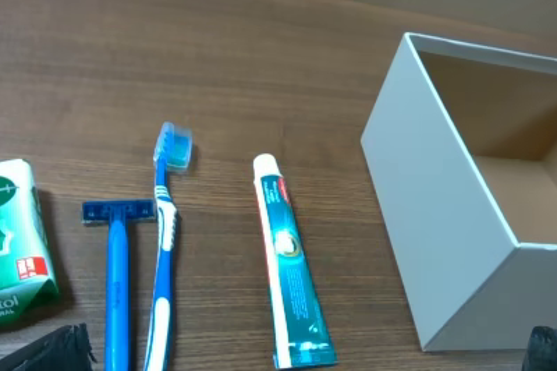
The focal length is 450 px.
Operator: If the robot must leave behind whichever item appears nearer the bottom of the photo, which of the toothbrush located at (174, 140) or the blue razor located at (103, 212) does it take?
Robot: the toothbrush
Operator: Would it be wrong to say the blue razor located at (103, 212) is in the left half of the picture?
Robot: no
Operator: Looking at this photo's reflection in a mirror, which side of the picture is the blue razor located at (103, 212) on, left or right?
Robot: right
